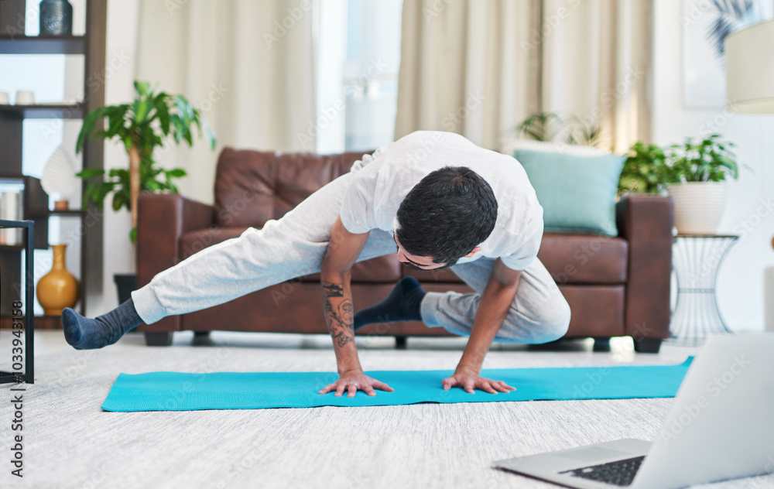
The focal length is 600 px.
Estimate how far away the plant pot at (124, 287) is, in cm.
272.3
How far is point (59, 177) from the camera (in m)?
3.36
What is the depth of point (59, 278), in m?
3.14
